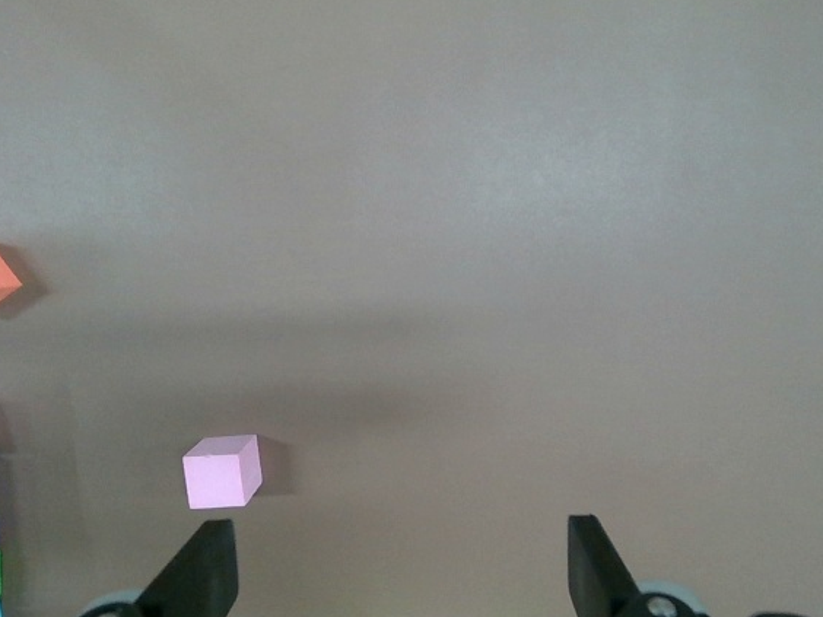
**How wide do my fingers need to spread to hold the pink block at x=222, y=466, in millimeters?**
79

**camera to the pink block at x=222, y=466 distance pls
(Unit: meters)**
0.595

